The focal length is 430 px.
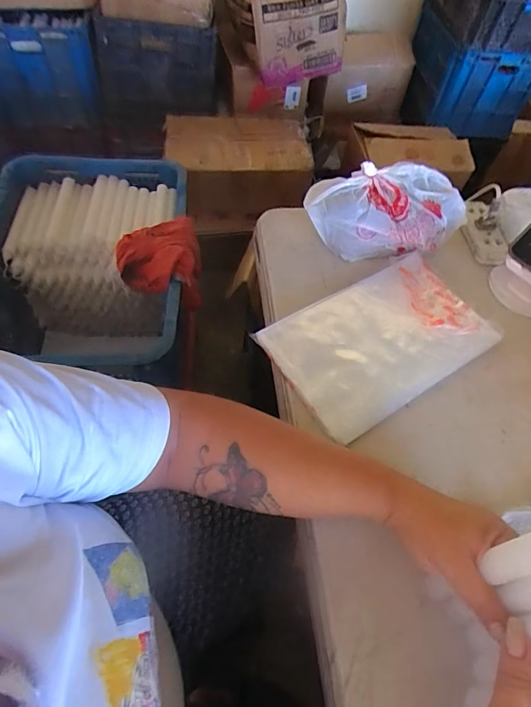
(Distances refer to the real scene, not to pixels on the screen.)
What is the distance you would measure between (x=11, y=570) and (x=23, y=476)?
0.165 feet

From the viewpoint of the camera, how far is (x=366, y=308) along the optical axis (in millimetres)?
516

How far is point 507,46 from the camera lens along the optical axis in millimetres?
1427

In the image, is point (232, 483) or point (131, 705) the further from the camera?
point (232, 483)

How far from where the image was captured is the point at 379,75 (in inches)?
65.30

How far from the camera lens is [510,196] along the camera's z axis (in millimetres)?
620

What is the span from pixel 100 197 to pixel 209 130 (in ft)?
1.575

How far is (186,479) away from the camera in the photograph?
0.370m

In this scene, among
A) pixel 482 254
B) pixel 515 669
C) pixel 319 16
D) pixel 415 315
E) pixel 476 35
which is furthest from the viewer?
pixel 476 35

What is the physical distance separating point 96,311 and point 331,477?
718 millimetres

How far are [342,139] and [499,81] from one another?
587mm

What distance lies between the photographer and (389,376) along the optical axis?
0.472 meters

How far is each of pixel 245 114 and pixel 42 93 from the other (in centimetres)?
63.7

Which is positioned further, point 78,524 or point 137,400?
point 137,400

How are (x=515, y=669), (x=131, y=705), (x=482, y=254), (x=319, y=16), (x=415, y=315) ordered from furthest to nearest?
(x=319, y=16) > (x=482, y=254) > (x=415, y=315) > (x=515, y=669) > (x=131, y=705)

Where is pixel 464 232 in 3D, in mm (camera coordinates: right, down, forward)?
(275, -167, 592)

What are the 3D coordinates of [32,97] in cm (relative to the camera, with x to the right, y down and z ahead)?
(-72.8, -80.1, 134.0)

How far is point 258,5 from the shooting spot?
3.939ft

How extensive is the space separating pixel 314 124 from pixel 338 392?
1.295m

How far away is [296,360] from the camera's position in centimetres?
47.0

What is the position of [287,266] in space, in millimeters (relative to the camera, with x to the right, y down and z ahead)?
(31, -121, 599)

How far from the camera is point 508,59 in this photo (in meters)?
1.466

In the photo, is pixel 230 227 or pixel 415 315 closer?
pixel 415 315
